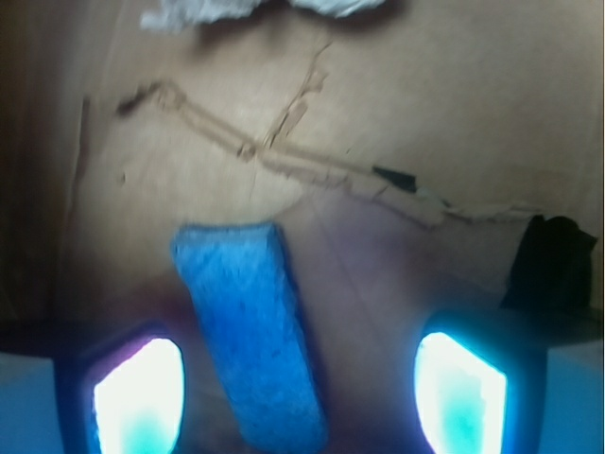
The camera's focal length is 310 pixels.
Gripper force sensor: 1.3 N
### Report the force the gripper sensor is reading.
The gripper force sensor reads 1.3 N.

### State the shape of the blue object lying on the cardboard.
a long rectangular block

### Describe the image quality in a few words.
blurry, with overexposed glare near the bottom

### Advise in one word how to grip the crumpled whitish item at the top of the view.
Gently

### the depth at the spot at pixel (x=544, y=63) (centimeters)?
8.5

